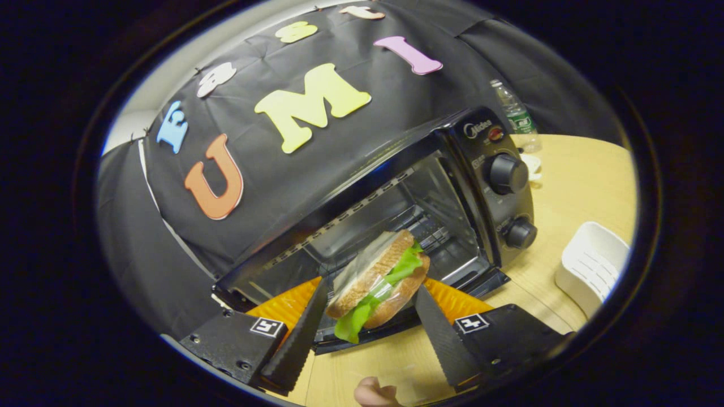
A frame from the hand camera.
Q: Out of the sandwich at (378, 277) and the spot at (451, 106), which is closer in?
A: The sandwich at (378, 277)
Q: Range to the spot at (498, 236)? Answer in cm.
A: 12.9 cm
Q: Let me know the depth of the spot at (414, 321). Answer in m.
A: 0.162 m
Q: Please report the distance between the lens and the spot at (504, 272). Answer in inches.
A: 6.1 in
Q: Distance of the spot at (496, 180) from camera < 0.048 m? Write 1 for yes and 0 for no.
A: 0
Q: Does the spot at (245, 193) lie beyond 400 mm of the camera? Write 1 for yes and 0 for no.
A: 1
